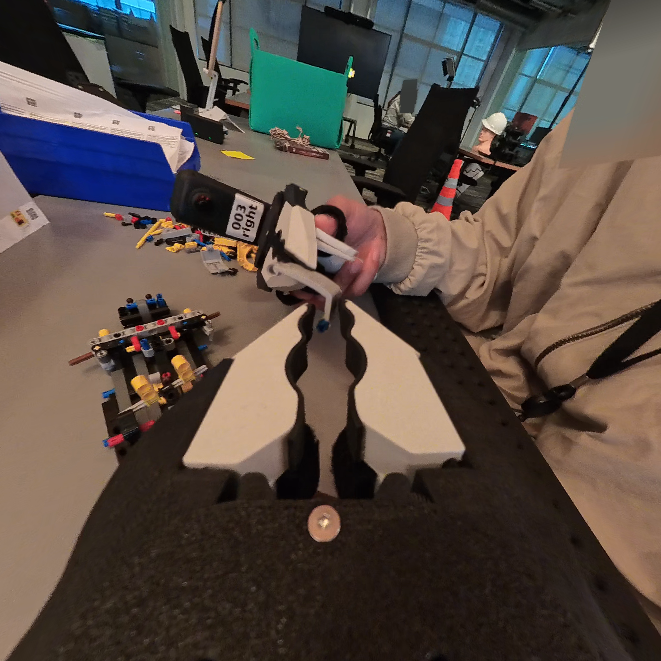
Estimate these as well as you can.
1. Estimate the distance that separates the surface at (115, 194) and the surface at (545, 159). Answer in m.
About 0.60 m
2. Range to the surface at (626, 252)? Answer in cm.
About 24 cm
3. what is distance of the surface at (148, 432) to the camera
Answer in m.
About 0.07 m
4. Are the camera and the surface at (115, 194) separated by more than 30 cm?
Yes
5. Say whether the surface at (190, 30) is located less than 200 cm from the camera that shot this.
No
